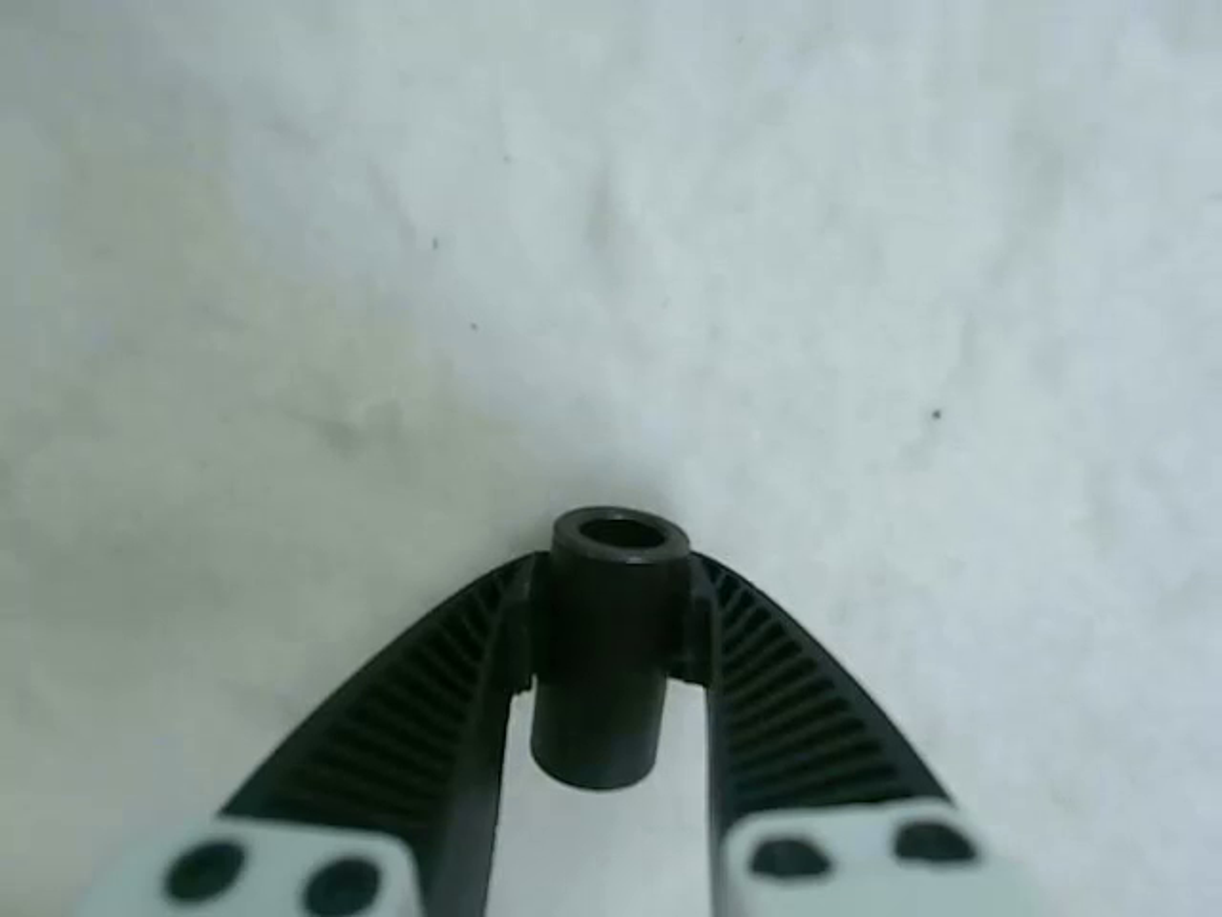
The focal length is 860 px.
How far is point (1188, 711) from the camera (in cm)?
13.7
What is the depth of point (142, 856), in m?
0.072
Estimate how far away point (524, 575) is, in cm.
11.7
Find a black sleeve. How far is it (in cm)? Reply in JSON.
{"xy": [602, 660], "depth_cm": 11.4}
